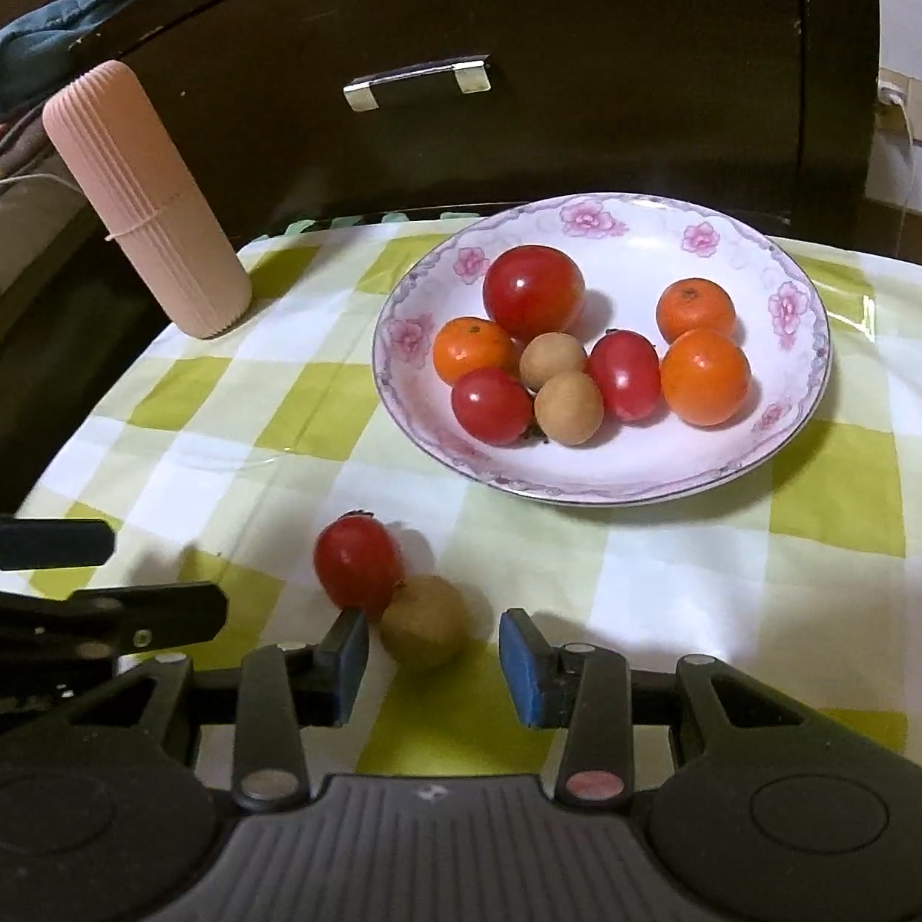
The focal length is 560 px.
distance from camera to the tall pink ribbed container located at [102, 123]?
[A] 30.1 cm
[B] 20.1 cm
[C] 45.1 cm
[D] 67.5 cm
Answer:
B
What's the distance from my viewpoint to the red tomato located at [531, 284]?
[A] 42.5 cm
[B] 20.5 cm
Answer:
B
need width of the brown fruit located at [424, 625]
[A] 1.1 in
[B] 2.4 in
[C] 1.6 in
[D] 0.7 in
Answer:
A
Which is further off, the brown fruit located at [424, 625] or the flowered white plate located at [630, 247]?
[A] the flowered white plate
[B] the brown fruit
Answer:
A
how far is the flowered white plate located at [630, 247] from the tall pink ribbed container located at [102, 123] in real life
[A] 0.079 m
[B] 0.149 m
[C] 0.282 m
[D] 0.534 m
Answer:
C
